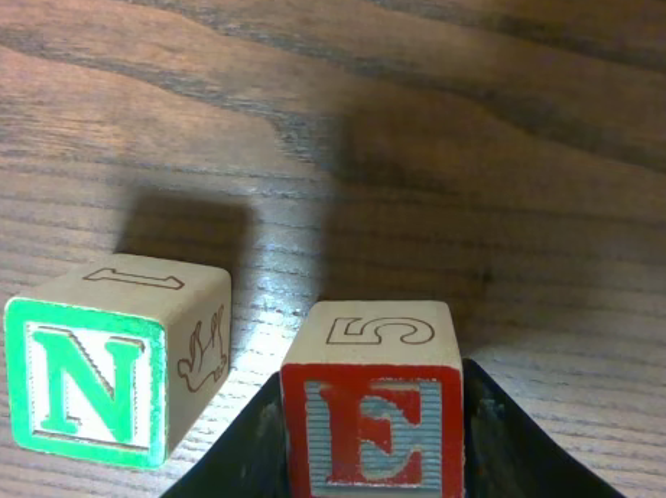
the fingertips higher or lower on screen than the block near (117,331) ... Lower.
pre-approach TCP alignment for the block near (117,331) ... Left: 4.1 cm; up: 2.4 cm.
